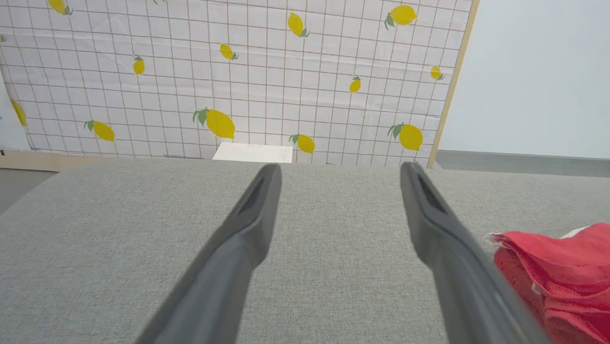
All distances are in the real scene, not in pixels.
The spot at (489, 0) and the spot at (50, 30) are 1258 mm apart.
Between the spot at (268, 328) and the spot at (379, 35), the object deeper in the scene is the spot at (379, 35).
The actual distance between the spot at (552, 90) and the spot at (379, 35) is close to 760 mm.
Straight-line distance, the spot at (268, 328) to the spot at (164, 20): 809 mm.
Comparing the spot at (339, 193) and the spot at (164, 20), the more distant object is the spot at (164, 20).
